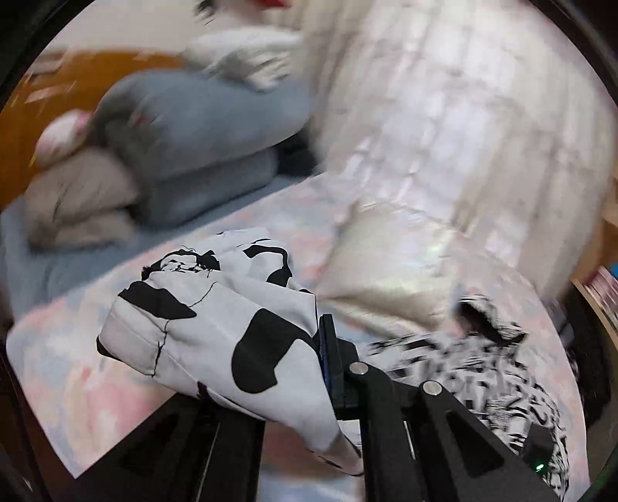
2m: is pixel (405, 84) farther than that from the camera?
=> no
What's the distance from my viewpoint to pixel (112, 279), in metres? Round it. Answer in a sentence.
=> Judging by eye, pixel (112, 279) is 0.30m from the camera.
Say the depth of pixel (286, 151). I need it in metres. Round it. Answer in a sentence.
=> Pixel (286, 151) appears at a camera distance of 1.11m.
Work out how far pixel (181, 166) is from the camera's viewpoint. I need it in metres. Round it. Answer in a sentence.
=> In this image, the depth of pixel (181, 166) is roughly 0.44m.
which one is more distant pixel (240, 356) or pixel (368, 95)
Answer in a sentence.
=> Of pixel (240, 356) and pixel (368, 95), the more distant from the viewpoint is pixel (368, 95).
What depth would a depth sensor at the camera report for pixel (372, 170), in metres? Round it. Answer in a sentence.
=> Pixel (372, 170) appears at a camera distance of 1.32m.
